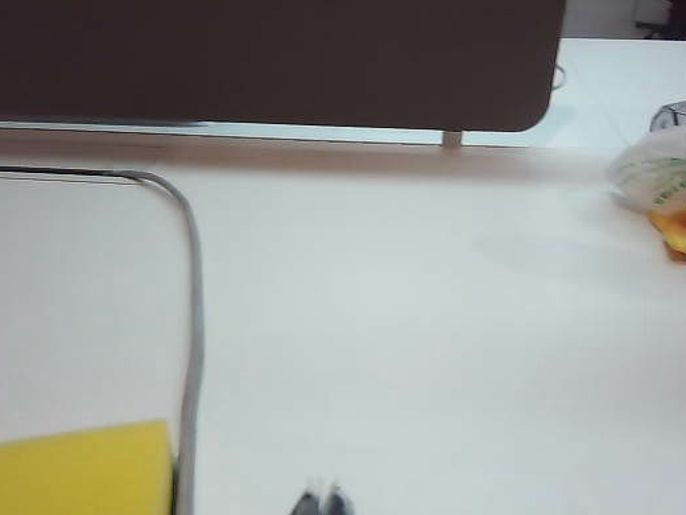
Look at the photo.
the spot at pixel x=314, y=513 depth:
10.5 in.
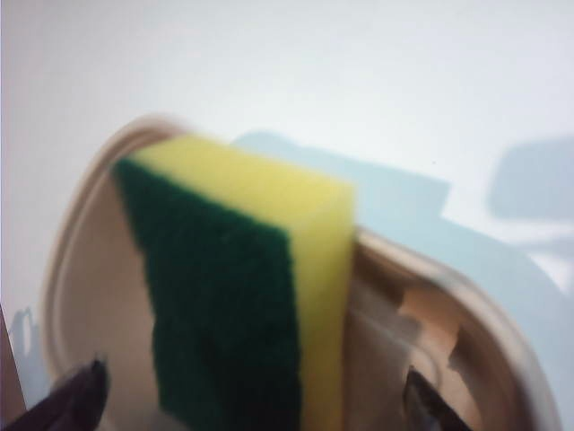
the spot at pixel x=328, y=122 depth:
7.2 in.
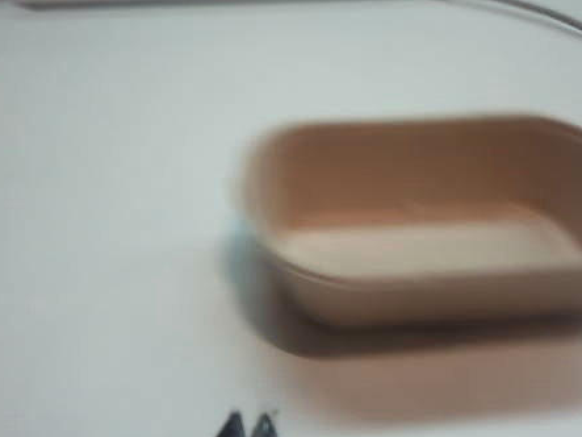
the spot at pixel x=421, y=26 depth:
20.3 in.
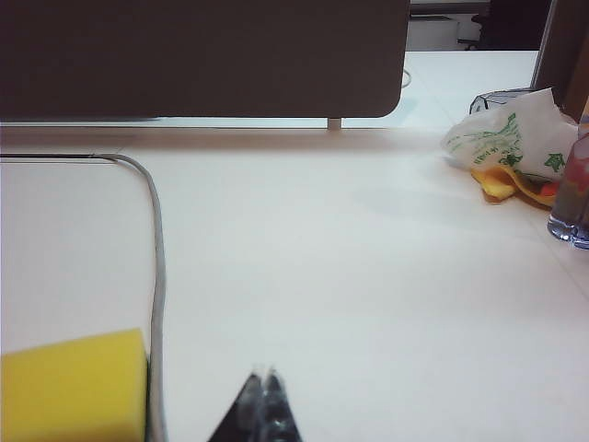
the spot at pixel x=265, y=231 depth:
16.7 in.
